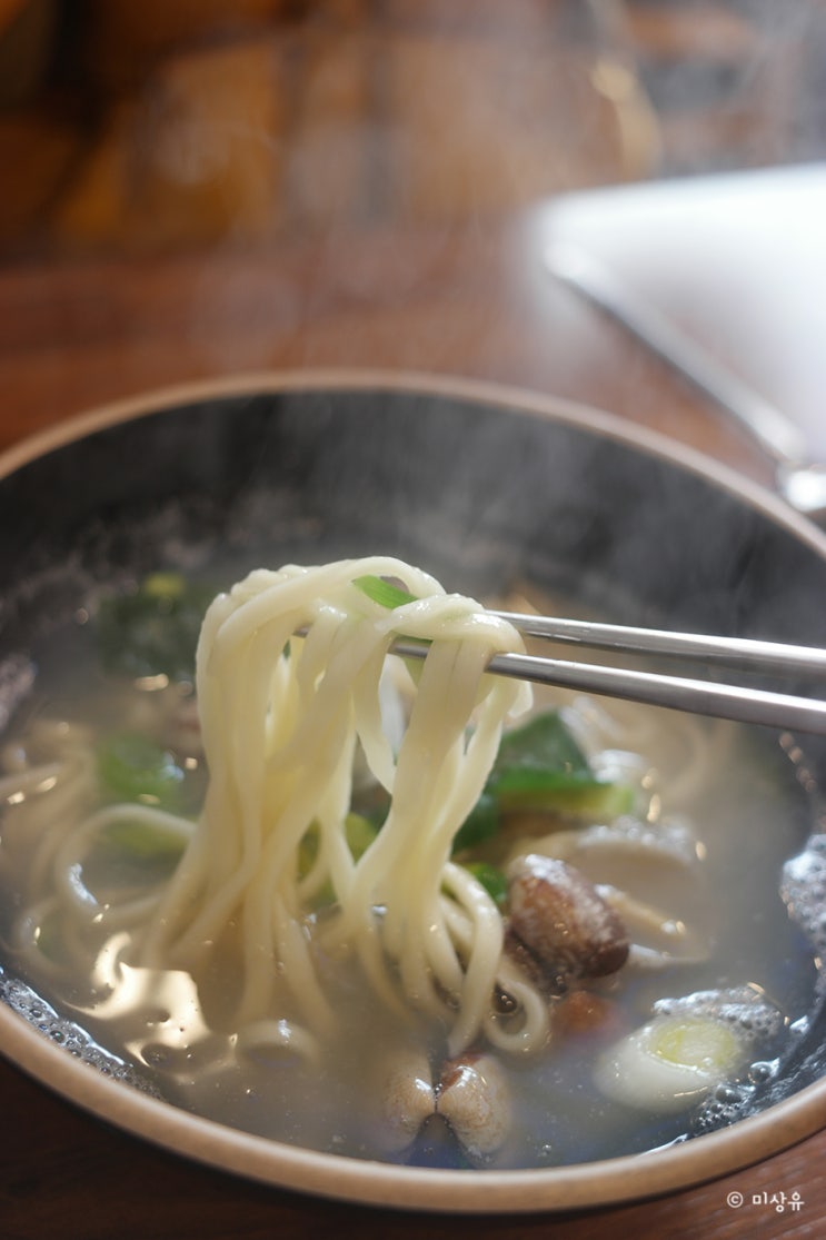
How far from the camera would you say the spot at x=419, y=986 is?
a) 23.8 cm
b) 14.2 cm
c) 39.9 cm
c)
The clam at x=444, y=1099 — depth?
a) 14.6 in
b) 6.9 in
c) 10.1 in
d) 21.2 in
a)
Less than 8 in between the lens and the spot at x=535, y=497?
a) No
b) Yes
a)
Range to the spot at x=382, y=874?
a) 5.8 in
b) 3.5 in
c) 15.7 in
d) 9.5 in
c)
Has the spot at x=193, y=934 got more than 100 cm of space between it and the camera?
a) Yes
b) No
b)
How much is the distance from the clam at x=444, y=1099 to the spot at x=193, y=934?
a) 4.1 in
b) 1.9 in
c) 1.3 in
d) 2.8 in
d)
